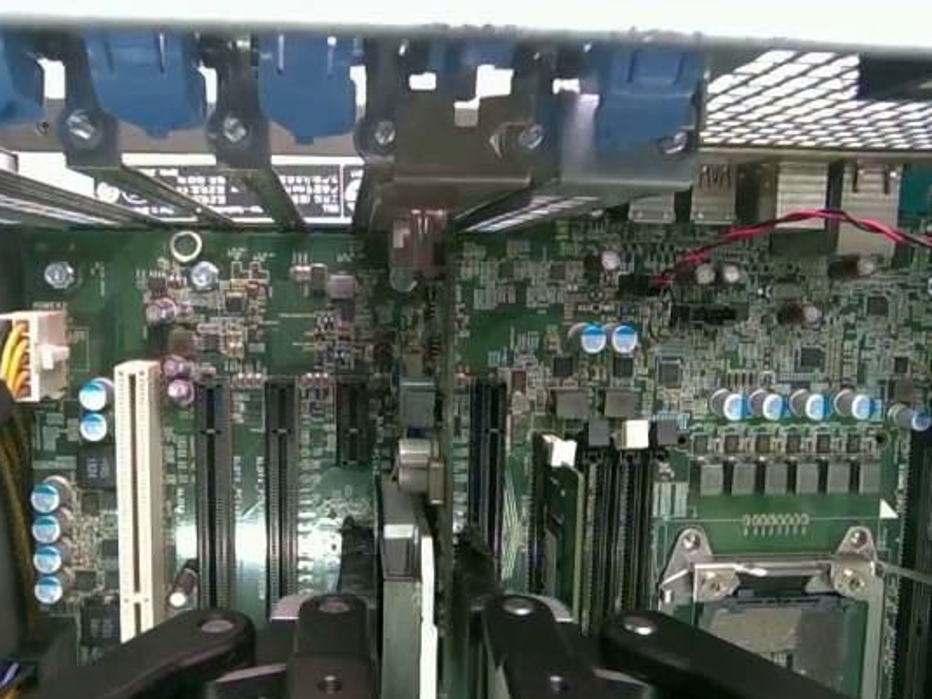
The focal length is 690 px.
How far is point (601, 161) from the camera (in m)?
0.10
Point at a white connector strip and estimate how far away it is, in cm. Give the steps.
Pixel: (136, 379)
Endpoints: (116, 501), (162, 500)
Apparent size = sqrt((162 - 116)^2 + (501 - 500)^2) = 46 px
Physical size ≈ 1.2 cm
Distance from the camera = focal length * physical size / apparent size = 690 * 1.2 / 46 = 18.0 cm
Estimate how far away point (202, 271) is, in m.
0.20
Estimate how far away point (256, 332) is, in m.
0.20
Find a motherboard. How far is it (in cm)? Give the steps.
Pixel: (683, 443)
Endpoints: (44, 489), (909, 469)
Apparent size = sqrt((909 - 44)^2 + (489 - 469)^2) = 865 px
Physical size ≈ 26.9 cm
Distance from the camera = focal length * physical size / apparent size = 690 * 26.9 / 865 = 21.5 cm
